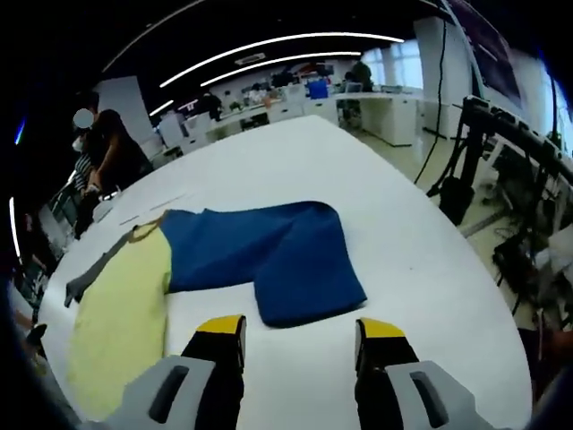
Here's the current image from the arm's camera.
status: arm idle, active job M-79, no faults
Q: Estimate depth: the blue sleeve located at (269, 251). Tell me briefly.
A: Close to 0.20 m.
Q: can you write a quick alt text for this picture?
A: a fisheye view of two gripper fingers over a multicolored shirt spread on a white table in an office.
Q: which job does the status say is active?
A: the active job is M-79.
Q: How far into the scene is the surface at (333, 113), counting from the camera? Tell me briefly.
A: Somewhere near 1.86 m.
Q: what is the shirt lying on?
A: the shirt is lying on a white table.
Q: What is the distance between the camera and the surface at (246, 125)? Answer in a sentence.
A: Its depth is about 3.82 m.
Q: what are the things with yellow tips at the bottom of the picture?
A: gripper fingers
